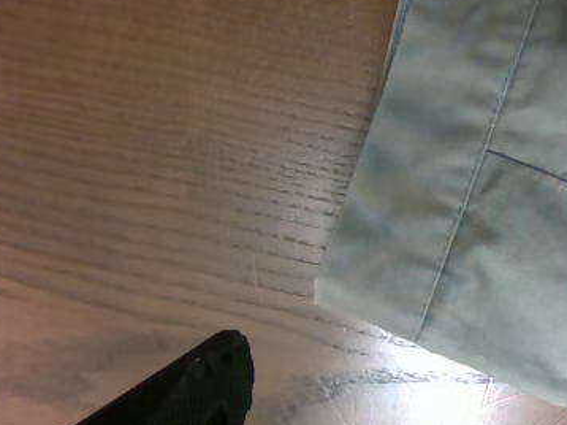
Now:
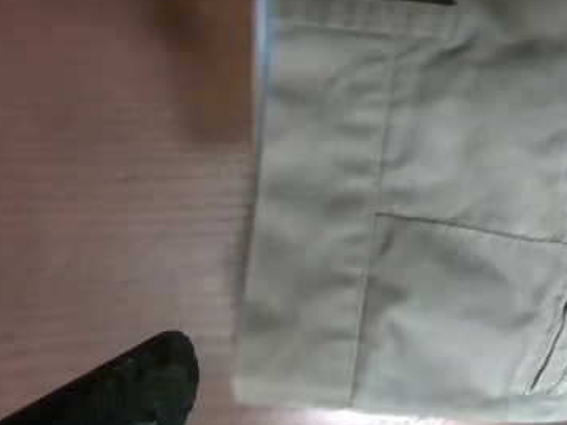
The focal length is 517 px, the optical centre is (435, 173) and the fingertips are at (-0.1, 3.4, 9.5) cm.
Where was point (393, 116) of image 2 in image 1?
[526, 54]
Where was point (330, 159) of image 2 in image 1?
[454, 85]
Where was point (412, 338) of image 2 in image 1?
[495, 286]
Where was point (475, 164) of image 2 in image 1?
out of view
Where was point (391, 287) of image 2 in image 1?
[486, 228]
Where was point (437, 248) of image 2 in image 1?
[542, 199]
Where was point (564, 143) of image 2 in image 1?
out of view
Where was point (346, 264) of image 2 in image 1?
[446, 193]
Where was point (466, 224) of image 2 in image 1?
out of view
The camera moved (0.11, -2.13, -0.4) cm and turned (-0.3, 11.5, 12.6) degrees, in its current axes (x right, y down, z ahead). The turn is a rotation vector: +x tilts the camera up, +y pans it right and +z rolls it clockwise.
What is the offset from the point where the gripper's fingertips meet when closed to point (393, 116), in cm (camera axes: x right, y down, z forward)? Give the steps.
Match in image 1: (526, 54)
Lens distortion: small
With the camera's turn undone = (526, 54) rotated by (0.3, -11.5, -12.6) degrees = (394, 47)
Parallax in y = 47 - 116 = -69 px
Pixels from centre = 47 - 173 = -126 px
Depth = (focal length * move down - pixels from centre * move ahead) / parallax = (517 * (-2.13) - (-126) * (-0.4)) / (-69) = (-1101.21 - 50.4) / (-69) = -1151.61 / (-69) = 16.7 cm
Right of the camera = (x - centre x) * depth / focal length = (393 - 435) * 16.7 / 517 = -1.4 cm
Down from the camera = (y - centre y) * depth / focal length = (116 - 173) * 16.7 / 517 = -1.8 cm
From the fingertips = (right, down, depth) - fingertips = (-1.4, -1.8, 16.7) - (-0.1, 3.4, 9.5) = (-1.3, -5.2, 7.2) cm
Would the fingertips close on that exact spot? no
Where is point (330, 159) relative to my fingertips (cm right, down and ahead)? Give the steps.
Match in image 1: (454, 85)
Lens distortion: small
With the camera's turn undone = (454, 85) rotated by (0.3, -11.5, -12.6) degrees = (330, 90)
Parallax in y = 90 - 159 = -69 px
Pixels from centre = 90 - 173 = -83 px
Depth = (focal length * move down - pixels from centre * move ahead) / parallax = (517 * (-2.13) - (-83) * (-0.4)) / (-69) = (-1101.21 - 33.2) / (-69) = -1134.41 / (-69) = 16.4 cm
Right of the camera = (x - centre x) * depth / focal length = (330 - 435) * 16.4 / 517 = -3.3 cm
Down from the camera = (y - centre y) * depth / focal length = (159 - 173) * 16.4 / 517 = -0.4 cm
From the fingertips = (right, down, depth) - fingertips = (-3.3, -0.4, 16.4) - (-0.1, 3.4, 9.5) = (-3.2, -3.8, 6.9) cm
Would the fingertips close on that exact spot? no
